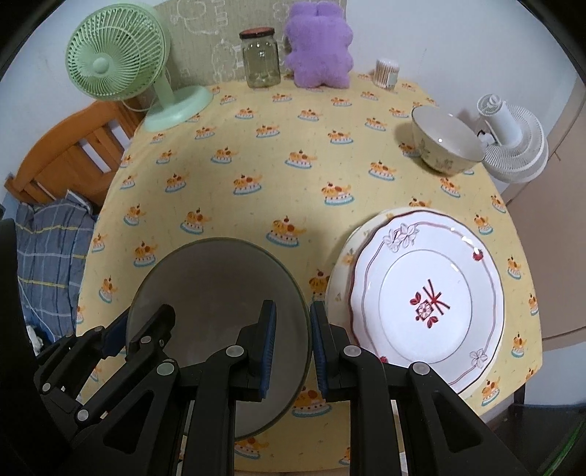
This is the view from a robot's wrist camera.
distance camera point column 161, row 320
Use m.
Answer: 0.132 m.
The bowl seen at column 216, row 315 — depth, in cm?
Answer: Estimated at 15.3 cm.
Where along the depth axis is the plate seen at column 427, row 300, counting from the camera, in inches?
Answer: 7.4 in or so.
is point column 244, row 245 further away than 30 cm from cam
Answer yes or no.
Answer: no
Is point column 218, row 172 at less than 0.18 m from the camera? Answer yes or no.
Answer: no
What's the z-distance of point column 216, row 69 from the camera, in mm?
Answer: About 400 mm from the camera.
